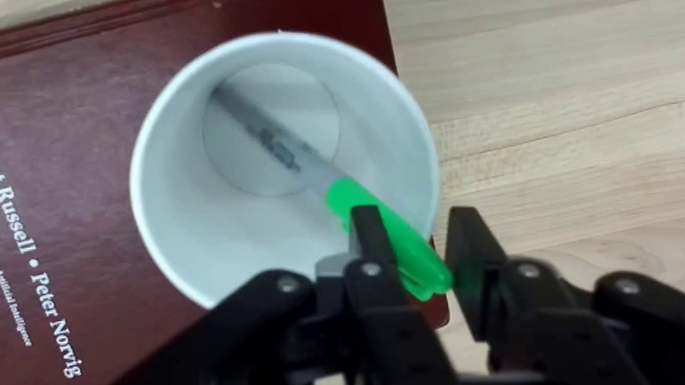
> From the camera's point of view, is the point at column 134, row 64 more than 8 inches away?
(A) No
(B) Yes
B
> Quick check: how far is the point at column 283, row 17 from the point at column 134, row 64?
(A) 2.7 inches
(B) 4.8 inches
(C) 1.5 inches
A
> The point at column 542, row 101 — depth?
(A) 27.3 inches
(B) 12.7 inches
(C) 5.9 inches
B
